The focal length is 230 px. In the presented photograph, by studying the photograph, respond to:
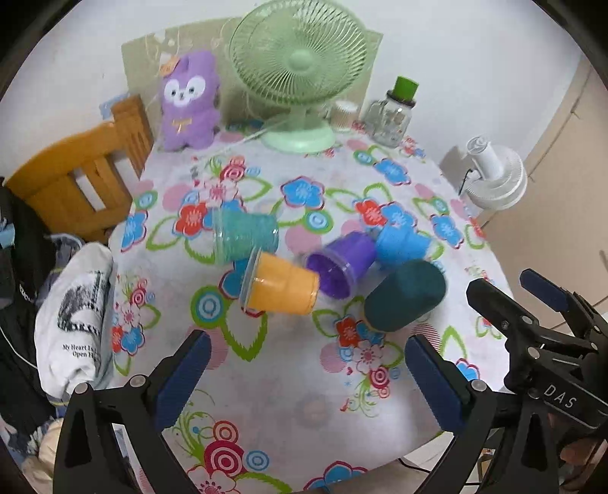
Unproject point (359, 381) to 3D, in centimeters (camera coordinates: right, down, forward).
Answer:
(6.6, 14.4, 25.7)

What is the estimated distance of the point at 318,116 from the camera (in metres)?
0.540

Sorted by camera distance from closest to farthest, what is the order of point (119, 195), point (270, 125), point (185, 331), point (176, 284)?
point (185, 331) → point (176, 284) → point (270, 125) → point (119, 195)

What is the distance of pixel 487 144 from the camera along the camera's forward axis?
0.525 m

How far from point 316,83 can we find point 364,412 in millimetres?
469

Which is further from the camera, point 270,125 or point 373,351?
point 270,125

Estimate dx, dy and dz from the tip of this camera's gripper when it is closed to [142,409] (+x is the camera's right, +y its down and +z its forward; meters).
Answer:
(-0.053, 0.012, -0.080)

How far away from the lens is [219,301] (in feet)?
0.937

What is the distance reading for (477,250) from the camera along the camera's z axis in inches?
15.43

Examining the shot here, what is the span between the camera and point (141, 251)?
0.301 metres

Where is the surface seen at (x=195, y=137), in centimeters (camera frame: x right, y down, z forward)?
(-23.7, -27.2, 40.5)

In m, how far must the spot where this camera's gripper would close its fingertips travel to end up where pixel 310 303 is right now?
0.124

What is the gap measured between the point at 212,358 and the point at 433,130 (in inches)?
35.49

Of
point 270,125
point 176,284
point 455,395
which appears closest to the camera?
point 455,395

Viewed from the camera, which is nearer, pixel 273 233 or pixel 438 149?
pixel 273 233

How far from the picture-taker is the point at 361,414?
23.7cm

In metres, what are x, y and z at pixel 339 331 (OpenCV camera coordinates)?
(0.042, 0.084, 0.286)

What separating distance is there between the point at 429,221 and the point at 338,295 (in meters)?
0.257

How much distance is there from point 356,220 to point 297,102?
23.3 centimetres

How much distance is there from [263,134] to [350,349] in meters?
0.463

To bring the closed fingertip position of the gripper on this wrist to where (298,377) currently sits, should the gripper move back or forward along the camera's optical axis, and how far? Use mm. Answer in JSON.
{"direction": "forward", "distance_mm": 123}

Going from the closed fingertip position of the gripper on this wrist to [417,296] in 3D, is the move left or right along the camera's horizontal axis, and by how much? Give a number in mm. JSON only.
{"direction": "right", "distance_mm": 106}

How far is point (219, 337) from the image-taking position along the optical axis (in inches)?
10.38

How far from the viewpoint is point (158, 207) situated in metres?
0.344

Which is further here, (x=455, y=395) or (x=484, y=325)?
(x=484, y=325)

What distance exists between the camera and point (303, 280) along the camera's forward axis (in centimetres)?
25.5

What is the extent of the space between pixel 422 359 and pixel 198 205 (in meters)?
0.383
